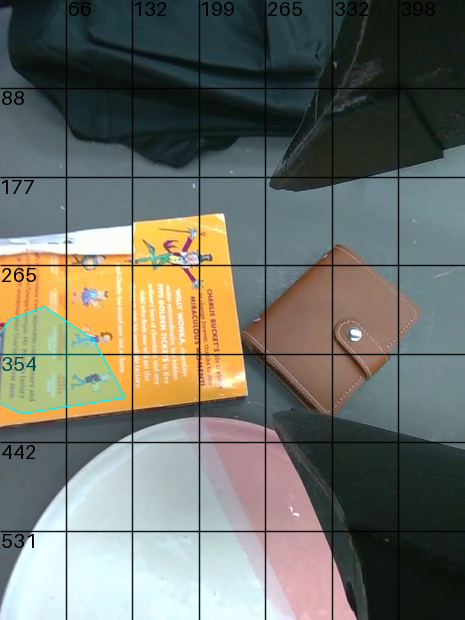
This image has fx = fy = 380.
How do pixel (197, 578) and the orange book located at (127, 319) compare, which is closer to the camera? Pixel (197, 578).
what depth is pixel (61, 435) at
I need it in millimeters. Approx. 236 millimetres.
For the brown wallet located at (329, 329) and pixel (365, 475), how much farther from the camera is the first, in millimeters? Approx. 160 millimetres.
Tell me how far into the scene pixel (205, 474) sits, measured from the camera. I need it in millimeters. Approx. 224 millimetres.
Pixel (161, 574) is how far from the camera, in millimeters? Approx. 206 millimetres.
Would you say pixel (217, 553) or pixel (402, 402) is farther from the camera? Pixel (402, 402).
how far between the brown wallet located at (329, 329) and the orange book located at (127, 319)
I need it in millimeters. Approx. 136 millimetres.
